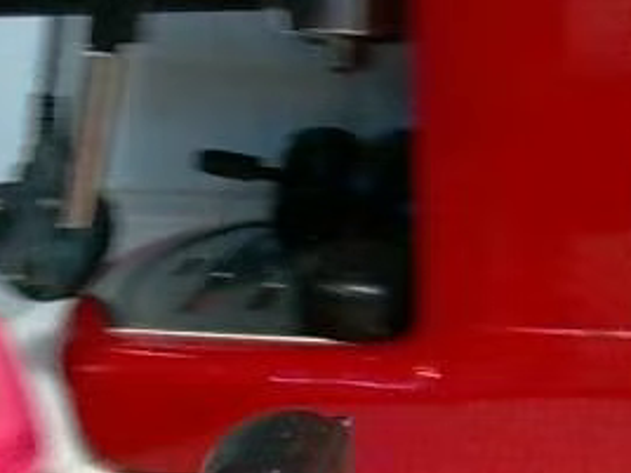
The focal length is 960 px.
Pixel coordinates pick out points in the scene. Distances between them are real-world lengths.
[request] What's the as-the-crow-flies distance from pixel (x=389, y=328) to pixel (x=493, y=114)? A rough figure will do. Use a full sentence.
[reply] Measured point to point, pixel (x=389, y=328) and pixel (x=493, y=114) are 3 inches apart.
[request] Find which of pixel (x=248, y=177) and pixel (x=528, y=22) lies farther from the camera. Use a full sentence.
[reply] Measured from the camera, the farther of pixel (x=248, y=177) and pixel (x=528, y=22) is pixel (x=248, y=177).
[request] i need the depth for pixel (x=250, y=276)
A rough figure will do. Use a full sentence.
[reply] The camera sees pixel (x=250, y=276) at a depth of 15 inches.
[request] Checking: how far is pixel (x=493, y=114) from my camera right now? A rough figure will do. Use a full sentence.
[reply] Judging by eye, pixel (x=493, y=114) is 10 inches from the camera.
